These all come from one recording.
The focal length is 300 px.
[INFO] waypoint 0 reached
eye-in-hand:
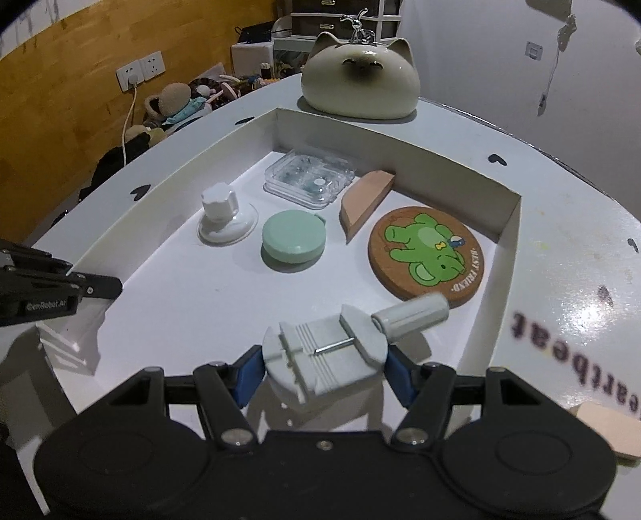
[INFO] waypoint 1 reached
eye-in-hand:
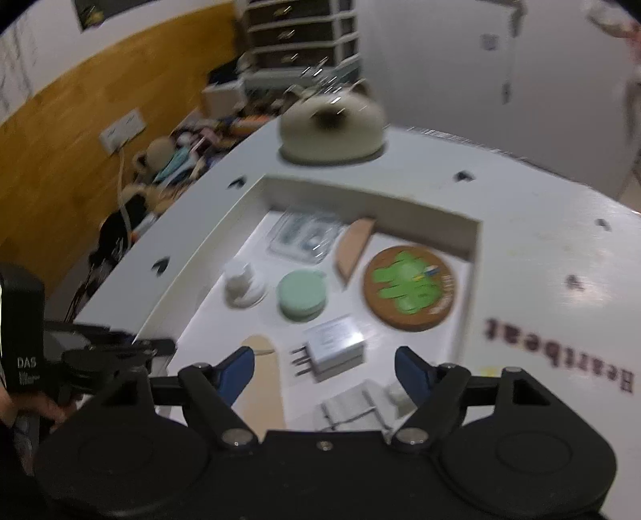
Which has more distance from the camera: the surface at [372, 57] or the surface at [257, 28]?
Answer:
the surface at [372, 57]
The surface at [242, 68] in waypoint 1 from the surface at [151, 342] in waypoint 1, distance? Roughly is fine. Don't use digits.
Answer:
forty-five inches
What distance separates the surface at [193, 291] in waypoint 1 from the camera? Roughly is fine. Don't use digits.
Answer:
twelve inches
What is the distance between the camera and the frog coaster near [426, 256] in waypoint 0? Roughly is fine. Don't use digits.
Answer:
nine inches
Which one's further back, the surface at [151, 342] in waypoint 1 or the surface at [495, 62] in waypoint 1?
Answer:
the surface at [495, 62] in waypoint 1
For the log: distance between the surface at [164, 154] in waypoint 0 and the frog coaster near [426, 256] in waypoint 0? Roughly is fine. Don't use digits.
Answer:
fourteen inches
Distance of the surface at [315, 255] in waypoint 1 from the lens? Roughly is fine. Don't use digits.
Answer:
thirteen inches
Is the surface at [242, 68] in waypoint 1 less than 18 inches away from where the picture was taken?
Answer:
no
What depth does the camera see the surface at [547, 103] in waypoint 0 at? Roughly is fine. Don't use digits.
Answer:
twenty-five inches
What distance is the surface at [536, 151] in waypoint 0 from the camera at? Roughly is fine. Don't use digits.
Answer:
fourteen inches
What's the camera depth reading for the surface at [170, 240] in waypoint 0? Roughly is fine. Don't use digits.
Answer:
ten inches
